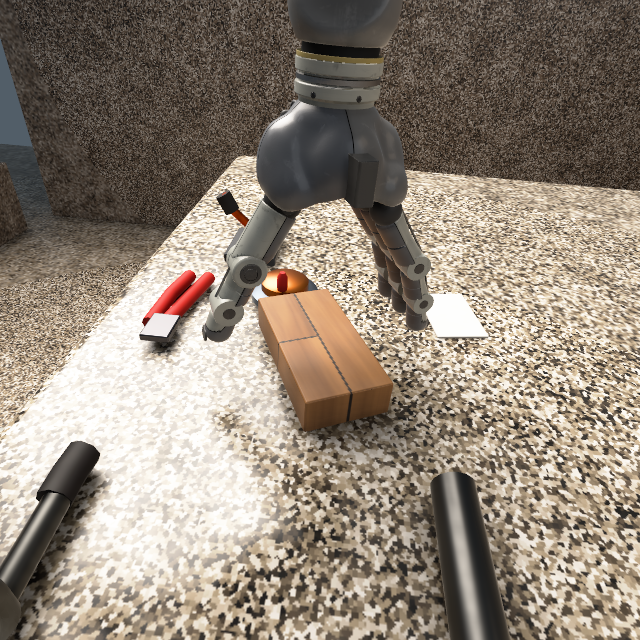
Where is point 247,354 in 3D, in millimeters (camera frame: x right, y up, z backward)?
(-74, -35, -454)

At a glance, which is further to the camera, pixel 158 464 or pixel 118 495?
pixel 158 464

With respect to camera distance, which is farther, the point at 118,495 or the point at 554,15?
the point at 554,15

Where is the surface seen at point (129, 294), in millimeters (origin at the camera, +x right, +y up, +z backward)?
(-226, 30, -529)

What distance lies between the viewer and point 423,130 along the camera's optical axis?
2089 millimetres

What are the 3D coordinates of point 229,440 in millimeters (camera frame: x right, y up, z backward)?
(-74, -99, -365)

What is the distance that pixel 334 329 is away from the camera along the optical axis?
0.437m

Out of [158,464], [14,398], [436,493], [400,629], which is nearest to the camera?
[400,629]

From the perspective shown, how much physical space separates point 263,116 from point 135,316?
6.184ft

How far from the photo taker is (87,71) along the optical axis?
6.788 feet

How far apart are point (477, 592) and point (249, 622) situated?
5.18 inches

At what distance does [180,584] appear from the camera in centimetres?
27.4

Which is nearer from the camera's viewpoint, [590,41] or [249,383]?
[249,383]

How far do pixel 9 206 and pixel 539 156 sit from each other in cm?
258.8

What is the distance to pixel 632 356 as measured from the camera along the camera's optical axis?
0.492 m

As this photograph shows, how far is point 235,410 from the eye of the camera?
0.392 metres

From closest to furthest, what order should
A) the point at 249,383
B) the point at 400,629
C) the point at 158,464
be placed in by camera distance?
the point at 400,629 < the point at 158,464 < the point at 249,383

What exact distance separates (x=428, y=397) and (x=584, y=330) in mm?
244

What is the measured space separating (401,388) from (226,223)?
16.68 inches

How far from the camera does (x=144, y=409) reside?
1.267 ft

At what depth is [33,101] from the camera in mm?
2167

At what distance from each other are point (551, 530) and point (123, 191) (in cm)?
254.8

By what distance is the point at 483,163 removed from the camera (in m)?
2.151
